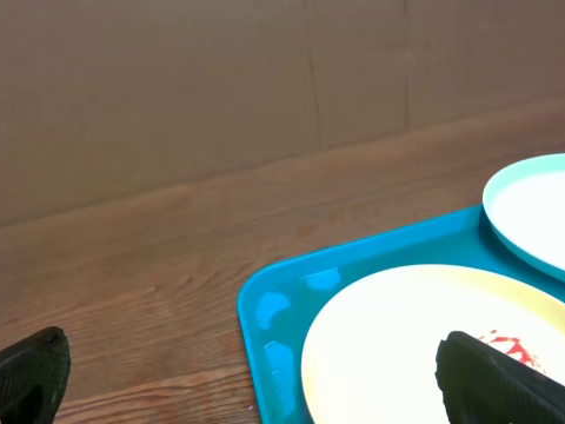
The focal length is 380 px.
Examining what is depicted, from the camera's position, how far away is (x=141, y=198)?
572mm

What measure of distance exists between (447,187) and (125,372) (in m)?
0.39

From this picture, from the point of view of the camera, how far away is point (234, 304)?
347 millimetres

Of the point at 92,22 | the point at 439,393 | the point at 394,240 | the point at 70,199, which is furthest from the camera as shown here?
the point at 70,199

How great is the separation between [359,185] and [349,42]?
0.22 m

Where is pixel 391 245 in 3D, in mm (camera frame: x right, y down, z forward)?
(104, 32, 376)

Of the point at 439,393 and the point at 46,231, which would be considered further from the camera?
the point at 46,231

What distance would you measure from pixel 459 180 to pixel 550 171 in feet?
0.28

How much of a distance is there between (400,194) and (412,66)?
25.6 cm

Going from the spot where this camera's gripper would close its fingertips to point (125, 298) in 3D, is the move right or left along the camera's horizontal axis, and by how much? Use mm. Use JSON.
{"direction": "left", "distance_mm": 153}

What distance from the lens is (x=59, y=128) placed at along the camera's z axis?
1.752 ft

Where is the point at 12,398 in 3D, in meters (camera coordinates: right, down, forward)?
(-0.053, 0.037, 0.070)

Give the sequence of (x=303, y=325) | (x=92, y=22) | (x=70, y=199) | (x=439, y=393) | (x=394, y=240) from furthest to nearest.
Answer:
1. (x=70, y=199)
2. (x=92, y=22)
3. (x=394, y=240)
4. (x=303, y=325)
5. (x=439, y=393)

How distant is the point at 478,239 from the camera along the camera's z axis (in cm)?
36.6

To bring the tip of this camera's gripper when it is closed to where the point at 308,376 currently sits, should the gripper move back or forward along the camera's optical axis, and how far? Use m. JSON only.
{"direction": "forward", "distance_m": 0.158}

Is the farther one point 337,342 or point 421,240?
point 421,240

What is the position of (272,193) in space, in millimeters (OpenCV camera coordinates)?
(-14, -24, 515)

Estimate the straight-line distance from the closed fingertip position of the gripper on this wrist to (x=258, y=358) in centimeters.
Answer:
20.5

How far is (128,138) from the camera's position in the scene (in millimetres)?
563

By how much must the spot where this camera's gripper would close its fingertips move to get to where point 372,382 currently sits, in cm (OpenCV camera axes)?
(6.7, 7.9, 16.1)

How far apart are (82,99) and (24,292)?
10.82 inches

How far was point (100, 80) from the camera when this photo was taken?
0.52 meters

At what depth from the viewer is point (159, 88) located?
1.766ft

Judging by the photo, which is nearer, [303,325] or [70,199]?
[303,325]

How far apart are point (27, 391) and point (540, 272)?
0.35m

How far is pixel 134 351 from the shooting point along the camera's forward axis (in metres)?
0.32

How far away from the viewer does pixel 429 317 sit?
0.29m
